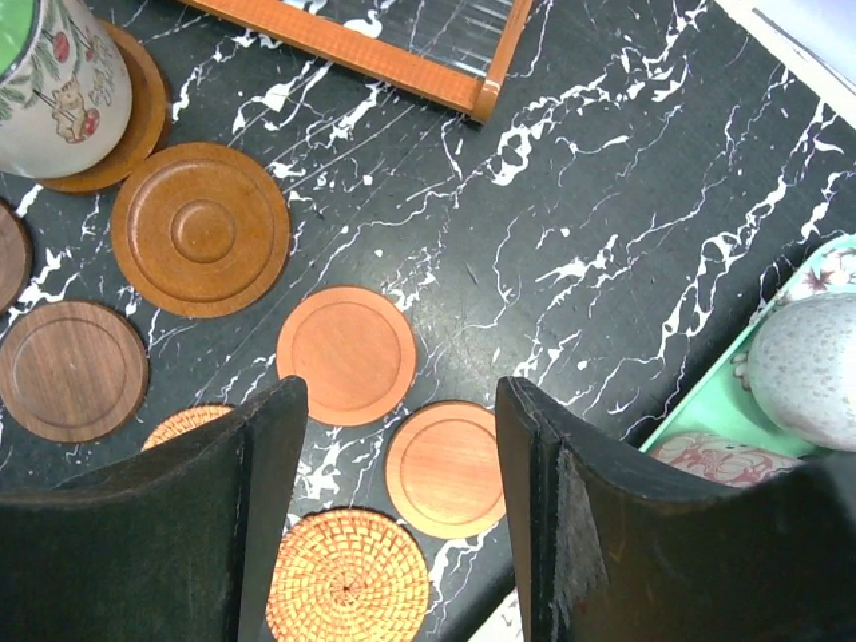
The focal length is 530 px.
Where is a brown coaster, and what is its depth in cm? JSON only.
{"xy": [345, 340], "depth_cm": 33.8}
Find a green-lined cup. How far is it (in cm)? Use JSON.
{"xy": [63, 72], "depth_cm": 23.7}
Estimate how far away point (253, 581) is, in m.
0.100
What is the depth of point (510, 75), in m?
0.352
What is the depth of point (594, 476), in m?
0.074
